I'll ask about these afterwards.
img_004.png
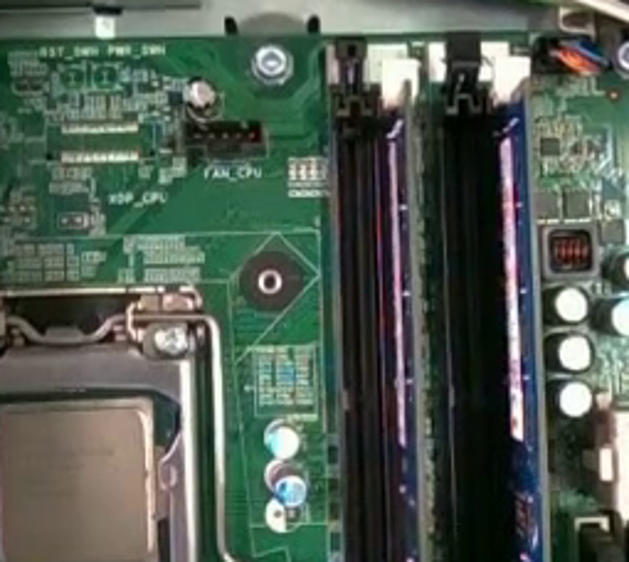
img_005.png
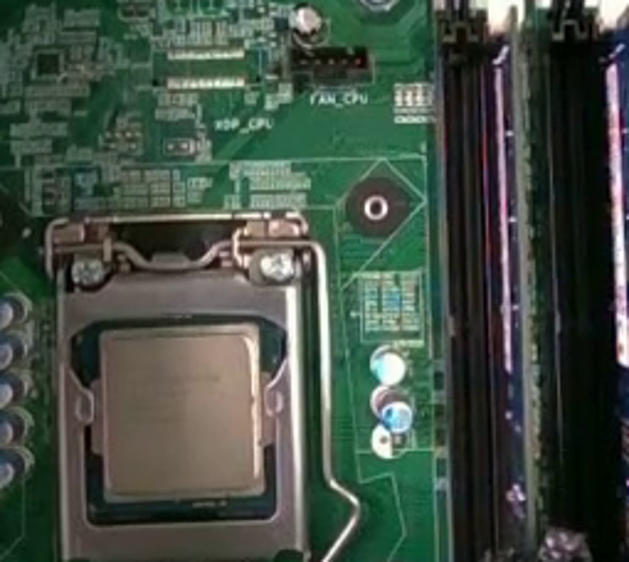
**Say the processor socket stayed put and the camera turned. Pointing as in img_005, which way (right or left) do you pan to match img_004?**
right

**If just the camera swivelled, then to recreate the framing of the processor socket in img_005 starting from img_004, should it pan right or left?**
left

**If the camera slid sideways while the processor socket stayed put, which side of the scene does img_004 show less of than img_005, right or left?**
left

